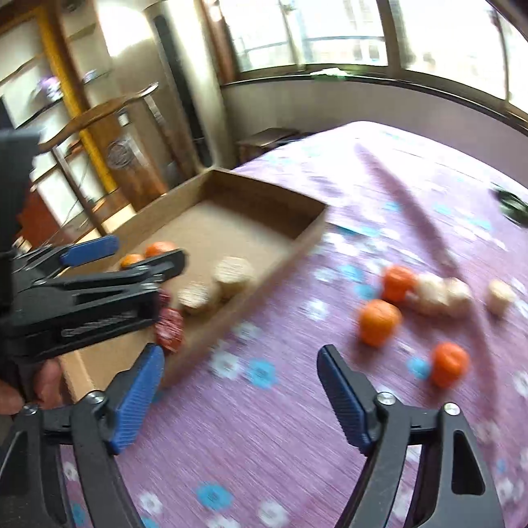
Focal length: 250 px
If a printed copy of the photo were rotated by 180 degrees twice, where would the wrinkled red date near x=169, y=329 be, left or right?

Left.

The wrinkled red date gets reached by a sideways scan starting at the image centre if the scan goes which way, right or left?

Left.

